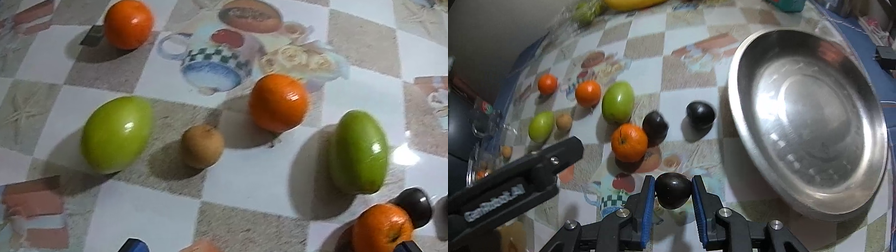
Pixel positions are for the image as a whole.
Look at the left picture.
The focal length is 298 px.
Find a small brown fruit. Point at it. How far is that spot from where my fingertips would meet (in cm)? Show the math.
Where the fingertips would meet: at (268, 231), depth ≈ 13.1 cm
Small brown fruit: at (202, 146), depth ≈ 16.0 cm
Ahead = object depth - fingertip depth = 16.0 - 13.1 = 2.9 cm
Right of the fingertips ≈ -3.6 cm
Down from the fingertips ≈ -3.9 cm
Total distance = sqrt(ahead^2 + right^2 + down^2) = sqrt(2.9^2 + (-3.6)^2 + (-3.9)^2) = 6.0 cm
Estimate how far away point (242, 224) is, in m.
0.17
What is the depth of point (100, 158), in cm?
14.2
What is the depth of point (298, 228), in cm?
17.2
